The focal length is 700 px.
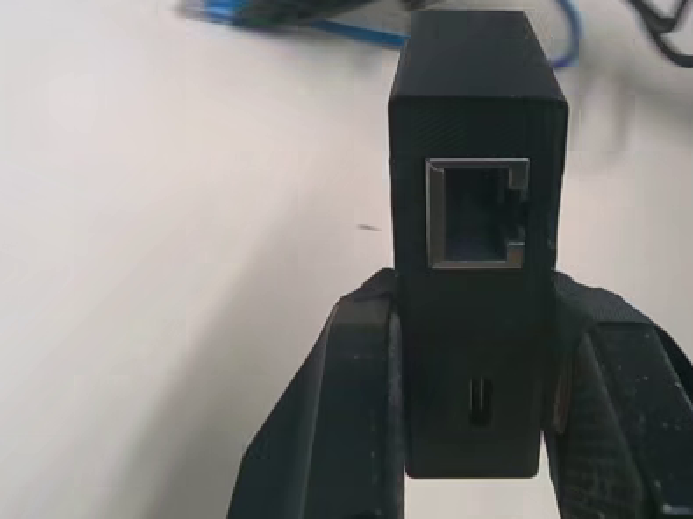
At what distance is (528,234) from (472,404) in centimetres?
2.4

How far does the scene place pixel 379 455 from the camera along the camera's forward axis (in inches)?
2.48

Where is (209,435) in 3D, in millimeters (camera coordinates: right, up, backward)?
(-33, -43, -172)

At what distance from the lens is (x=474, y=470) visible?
3.67 inches

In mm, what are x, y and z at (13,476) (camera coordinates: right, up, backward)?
(-71, -46, -155)

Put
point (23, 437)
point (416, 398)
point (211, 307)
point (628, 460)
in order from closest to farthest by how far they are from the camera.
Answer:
point (628, 460), point (416, 398), point (23, 437), point (211, 307)

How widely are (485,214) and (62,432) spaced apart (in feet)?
0.410

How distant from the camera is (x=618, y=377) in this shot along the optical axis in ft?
0.221

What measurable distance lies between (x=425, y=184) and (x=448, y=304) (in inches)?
0.58

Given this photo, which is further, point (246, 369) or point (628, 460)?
point (246, 369)

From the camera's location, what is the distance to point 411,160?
7.7cm

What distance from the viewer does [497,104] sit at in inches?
2.96

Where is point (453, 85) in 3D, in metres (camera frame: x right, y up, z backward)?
(0.012, 0.020, -0.079)

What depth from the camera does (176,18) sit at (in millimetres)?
291

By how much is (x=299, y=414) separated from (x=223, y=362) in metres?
0.119

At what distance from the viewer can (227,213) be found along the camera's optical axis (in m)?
0.225

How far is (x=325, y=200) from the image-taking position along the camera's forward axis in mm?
241

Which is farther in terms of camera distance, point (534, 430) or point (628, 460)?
point (534, 430)

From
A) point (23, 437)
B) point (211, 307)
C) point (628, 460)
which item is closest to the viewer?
point (628, 460)

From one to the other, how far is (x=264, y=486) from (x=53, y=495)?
10.8 centimetres

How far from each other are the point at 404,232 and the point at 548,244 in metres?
0.017

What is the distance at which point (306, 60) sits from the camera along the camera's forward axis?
29.6 cm

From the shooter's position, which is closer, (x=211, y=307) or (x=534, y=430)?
(x=534, y=430)
